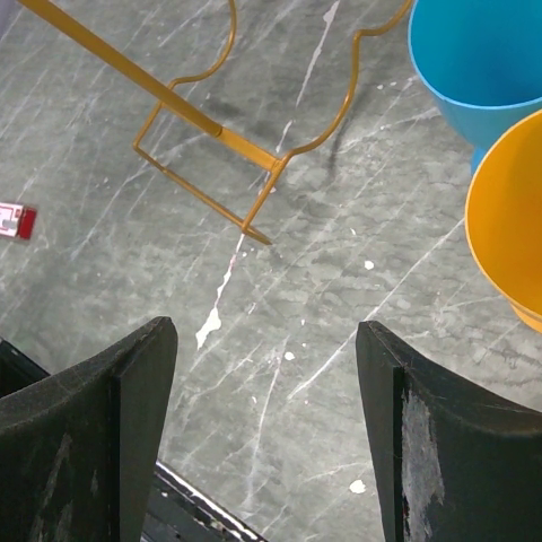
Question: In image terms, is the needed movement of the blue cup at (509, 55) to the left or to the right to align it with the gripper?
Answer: left

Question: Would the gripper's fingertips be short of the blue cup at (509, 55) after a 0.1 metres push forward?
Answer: yes

